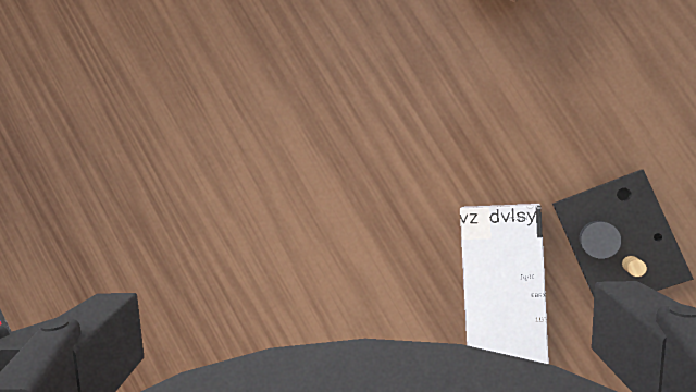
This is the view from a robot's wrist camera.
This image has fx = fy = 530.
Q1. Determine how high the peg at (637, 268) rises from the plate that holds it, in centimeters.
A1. 1.6

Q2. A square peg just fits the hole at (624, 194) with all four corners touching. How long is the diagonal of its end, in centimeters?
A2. 0.8

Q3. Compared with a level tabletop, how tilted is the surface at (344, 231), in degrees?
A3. 0

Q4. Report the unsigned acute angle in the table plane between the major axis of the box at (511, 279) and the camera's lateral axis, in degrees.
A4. 87

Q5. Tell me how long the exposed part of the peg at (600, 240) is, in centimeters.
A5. 1.0

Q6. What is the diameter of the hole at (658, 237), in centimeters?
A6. 0.5

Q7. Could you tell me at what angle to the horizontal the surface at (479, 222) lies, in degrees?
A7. 0

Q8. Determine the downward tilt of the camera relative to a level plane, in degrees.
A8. 73

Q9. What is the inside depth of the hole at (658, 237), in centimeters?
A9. 0.7

